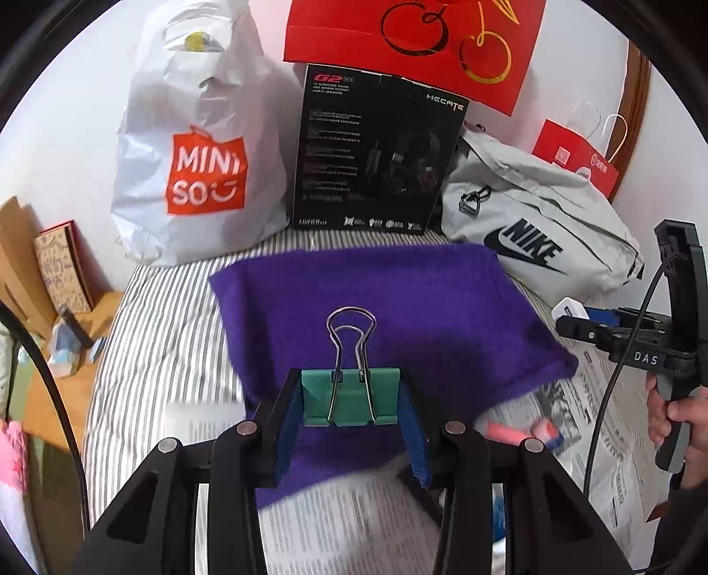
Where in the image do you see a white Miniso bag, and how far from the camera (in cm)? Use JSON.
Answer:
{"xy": [195, 146], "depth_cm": 18.8}

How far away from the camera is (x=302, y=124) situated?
25.8 cm

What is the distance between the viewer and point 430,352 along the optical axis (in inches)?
10.24

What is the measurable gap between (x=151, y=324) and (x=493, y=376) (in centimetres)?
36.6

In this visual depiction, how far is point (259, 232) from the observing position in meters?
0.32

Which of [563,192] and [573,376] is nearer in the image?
[573,376]

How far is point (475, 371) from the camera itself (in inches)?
9.92

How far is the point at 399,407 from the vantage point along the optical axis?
10.6 cm

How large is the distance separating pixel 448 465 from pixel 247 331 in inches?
7.56

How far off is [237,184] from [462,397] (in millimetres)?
295

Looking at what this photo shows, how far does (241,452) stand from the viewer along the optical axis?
0.205ft

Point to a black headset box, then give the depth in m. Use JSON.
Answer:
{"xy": [376, 155], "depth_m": 0.303}

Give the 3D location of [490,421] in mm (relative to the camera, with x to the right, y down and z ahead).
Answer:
(134, 109, 220)

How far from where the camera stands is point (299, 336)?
250mm

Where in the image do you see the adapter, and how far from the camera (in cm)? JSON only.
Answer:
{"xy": [569, 308], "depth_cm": 18.3}

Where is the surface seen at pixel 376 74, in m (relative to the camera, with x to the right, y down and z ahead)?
(0.030, -0.260, 0.219)

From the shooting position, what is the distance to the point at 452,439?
0.220 feet

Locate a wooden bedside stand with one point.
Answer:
[40,283]

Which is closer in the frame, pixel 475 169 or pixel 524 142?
pixel 475 169

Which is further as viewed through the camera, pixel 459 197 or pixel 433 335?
pixel 459 197

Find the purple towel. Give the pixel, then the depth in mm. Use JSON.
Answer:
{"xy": [354, 292], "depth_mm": 297}

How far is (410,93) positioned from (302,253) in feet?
0.77

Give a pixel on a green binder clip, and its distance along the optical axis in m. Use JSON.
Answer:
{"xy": [352, 400], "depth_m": 0.109}
